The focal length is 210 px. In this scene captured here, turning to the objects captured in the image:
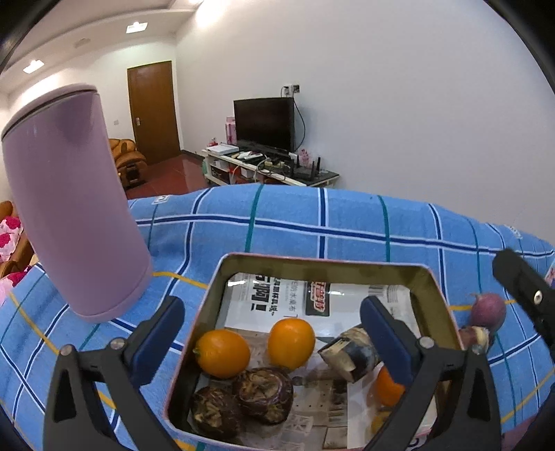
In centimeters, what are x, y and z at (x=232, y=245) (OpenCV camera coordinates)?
(-4.3, 0.9, 23.0)

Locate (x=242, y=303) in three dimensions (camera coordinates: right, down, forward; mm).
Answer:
(-27, 62, 191)

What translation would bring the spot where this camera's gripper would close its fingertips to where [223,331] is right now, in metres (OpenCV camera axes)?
(-0.034, 0.032, 0.007)

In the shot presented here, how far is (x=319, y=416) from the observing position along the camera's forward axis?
10.9cm

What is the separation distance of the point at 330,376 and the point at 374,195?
8.59 inches

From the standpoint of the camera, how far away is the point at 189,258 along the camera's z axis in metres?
0.239

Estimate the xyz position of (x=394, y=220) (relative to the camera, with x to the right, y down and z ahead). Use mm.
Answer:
(148, -20, 224)

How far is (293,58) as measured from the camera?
1.222 metres

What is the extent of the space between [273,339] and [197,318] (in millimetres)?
55

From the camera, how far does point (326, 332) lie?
0.169 meters

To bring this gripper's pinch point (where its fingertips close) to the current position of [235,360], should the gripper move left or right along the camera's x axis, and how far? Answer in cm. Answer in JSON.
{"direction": "left", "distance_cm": 2.4}

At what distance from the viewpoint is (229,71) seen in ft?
5.984

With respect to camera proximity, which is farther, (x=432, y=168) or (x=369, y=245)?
(x=432, y=168)

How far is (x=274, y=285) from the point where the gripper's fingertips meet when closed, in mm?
71

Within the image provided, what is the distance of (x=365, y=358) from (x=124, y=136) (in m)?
4.396

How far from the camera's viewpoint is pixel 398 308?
181 mm

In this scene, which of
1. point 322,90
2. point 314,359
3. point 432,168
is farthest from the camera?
point 322,90

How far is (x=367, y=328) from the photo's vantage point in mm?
93

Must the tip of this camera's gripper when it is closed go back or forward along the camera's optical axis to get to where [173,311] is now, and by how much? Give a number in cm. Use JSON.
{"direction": "back", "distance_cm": 4.0}

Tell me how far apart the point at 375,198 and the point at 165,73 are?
4521 millimetres

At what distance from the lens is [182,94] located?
2.953 metres

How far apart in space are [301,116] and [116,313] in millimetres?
1697

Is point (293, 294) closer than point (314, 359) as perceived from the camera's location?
No

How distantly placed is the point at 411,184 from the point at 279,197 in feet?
3.881

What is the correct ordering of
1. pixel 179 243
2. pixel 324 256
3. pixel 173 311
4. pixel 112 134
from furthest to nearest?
pixel 112 134 → pixel 179 243 → pixel 324 256 → pixel 173 311

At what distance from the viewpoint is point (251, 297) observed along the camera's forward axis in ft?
0.636

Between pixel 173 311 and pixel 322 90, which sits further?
pixel 322 90
